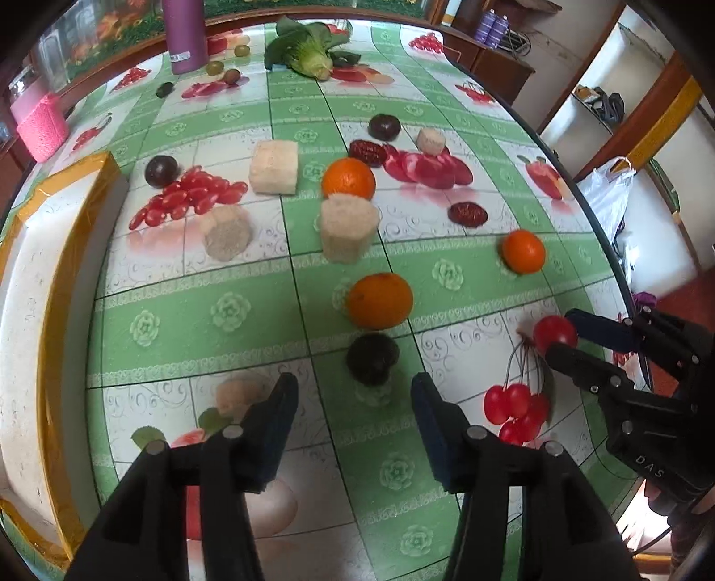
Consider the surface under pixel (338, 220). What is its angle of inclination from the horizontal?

5°.

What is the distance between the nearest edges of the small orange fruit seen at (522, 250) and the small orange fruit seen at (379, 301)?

9 centimetres.

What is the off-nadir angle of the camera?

25°.

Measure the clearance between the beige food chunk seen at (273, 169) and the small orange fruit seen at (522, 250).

15 centimetres.

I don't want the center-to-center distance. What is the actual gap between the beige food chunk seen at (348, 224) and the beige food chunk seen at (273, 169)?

3 centimetres.

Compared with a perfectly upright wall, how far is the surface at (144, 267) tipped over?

90°.

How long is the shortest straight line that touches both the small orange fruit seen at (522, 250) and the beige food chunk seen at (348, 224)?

10 centimetres.

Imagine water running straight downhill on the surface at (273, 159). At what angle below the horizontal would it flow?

26°.

